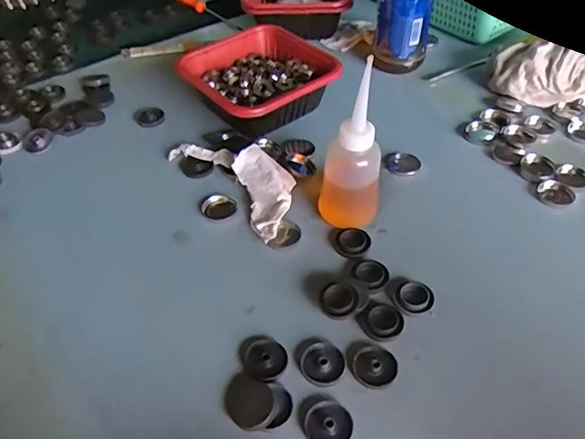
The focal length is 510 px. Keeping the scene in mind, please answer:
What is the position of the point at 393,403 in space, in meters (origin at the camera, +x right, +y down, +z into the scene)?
(0.071, 0.130, 0.360)

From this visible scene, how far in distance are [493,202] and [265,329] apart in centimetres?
26.5

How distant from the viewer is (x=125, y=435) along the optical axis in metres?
0.35

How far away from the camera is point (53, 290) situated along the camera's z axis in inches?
17.30

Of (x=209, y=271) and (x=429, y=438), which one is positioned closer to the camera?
(x=429, y=438)

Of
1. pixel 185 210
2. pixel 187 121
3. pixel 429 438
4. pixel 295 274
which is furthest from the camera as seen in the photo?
pixel 187 121

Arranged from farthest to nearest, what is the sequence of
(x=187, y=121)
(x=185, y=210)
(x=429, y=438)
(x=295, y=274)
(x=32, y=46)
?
(x=32, y=46)
(x=187, y=121)
(x=185, y=210)
(x=295, y=274)
(x=429, y=438)

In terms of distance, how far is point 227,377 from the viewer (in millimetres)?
376

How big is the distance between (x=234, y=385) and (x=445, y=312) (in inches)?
7.03

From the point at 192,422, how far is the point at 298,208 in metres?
0.22

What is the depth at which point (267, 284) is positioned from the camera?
0.43m

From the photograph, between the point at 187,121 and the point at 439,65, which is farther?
the point at 439,65

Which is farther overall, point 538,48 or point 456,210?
point 538,48

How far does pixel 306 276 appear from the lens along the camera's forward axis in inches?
17.31

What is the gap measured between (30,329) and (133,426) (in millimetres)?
129

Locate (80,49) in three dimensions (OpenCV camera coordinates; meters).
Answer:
(-0.287, -0.229, 0.688)

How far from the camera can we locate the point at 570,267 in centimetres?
45.4

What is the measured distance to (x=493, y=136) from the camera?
56.3cm

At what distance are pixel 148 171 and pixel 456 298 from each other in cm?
33.1

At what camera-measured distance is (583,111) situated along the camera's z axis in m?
0.60

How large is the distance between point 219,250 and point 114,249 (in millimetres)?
101

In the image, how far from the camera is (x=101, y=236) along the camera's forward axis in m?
0.48

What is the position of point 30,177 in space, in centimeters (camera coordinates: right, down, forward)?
(-27.1, -4.4, 52.6)
